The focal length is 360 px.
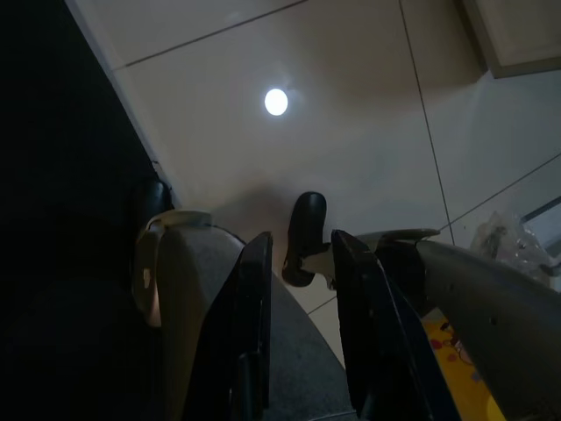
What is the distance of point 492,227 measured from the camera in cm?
90.9

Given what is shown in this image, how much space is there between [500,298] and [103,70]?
2.120 ft

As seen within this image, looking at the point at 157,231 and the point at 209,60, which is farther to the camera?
the point at 209,60

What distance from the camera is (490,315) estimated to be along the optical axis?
0.897 feet

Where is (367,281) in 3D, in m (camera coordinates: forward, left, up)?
(0.080, -0.019, -0.016)

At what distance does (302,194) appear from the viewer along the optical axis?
0.717 metres

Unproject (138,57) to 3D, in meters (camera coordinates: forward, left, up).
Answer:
(0.571, 0.235, 0.246)

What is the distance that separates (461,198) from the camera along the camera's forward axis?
852 mm

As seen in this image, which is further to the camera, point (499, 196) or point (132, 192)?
point (499, 196)

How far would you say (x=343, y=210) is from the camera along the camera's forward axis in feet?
2.450

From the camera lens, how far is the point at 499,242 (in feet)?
3.012

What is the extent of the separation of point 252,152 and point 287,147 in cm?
7.0

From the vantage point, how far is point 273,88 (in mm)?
660

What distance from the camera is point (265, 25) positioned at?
633 millimetres

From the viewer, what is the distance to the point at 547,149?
0.954 metres

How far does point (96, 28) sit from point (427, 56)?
637mm

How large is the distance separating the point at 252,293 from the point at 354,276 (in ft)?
0.082

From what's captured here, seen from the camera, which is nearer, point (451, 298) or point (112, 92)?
point (451, 298)

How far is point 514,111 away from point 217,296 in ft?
3.410

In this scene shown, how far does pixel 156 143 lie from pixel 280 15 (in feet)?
1.052

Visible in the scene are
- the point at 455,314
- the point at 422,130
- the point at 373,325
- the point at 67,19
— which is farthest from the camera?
the point at 422,130

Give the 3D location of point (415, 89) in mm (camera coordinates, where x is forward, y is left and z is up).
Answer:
(759, -282, 256)

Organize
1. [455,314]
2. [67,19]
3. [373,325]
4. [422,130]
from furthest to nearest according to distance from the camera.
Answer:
[422,130] > [67,19] > [455,314] > [373,325]
